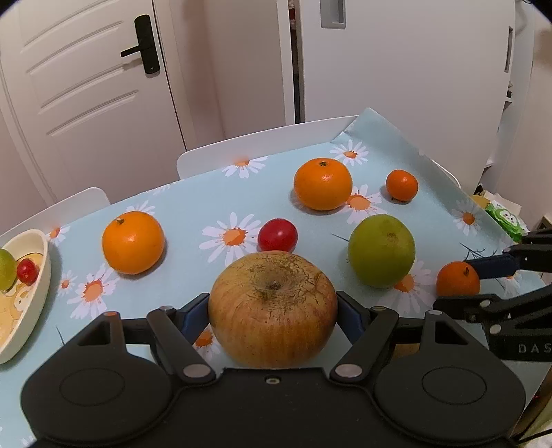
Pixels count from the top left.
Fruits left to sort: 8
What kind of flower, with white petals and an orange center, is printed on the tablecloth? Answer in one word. Daisy
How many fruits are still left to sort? 8 fruits
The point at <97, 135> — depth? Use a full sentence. The estimated depth of the point at <97, 135> from the camera is 88.6 cm.
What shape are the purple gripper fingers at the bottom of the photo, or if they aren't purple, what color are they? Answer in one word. Black
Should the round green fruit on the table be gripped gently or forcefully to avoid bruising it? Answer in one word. Gently
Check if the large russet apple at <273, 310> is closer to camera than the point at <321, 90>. yes
